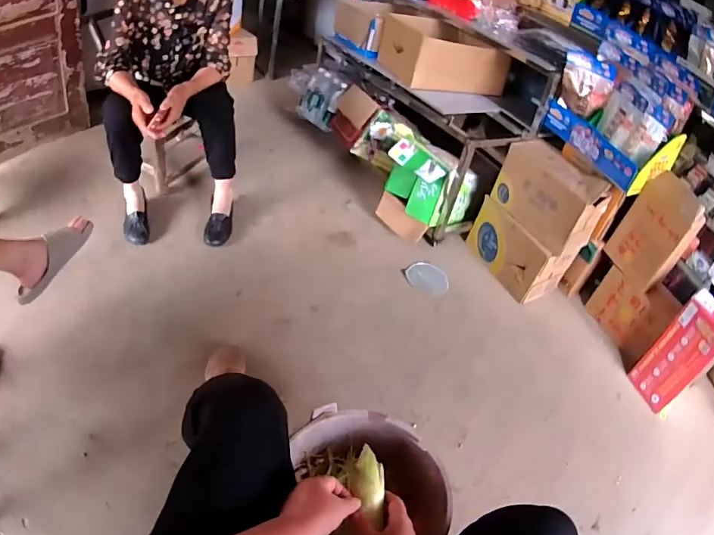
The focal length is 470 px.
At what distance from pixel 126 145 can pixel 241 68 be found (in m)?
1.321

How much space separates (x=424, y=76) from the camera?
5.366ft

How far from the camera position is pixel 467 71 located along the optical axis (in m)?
1.647

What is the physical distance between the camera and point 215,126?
1.370 m

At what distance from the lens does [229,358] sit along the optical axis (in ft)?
3.781

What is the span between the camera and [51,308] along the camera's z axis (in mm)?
1131

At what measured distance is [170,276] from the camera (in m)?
1.327

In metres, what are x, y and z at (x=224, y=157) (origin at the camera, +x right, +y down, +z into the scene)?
(-0.420, -0.357, 1.429)

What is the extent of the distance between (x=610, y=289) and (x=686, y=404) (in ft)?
2.079

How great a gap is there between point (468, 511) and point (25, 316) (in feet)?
4.324

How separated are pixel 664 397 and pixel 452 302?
0.967 m

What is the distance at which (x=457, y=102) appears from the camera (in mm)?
1645

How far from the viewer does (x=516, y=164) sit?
1.569 meters

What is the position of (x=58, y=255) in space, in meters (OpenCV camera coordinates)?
(-0.693, -0.026, 0.932)

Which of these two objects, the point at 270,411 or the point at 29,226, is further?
the point at 29,226

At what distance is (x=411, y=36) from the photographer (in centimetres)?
158.4

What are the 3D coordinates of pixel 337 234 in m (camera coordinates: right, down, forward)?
(-0.070, -0.116, 1.653)

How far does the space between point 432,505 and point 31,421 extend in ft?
3.074

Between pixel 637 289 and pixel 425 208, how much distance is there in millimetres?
897
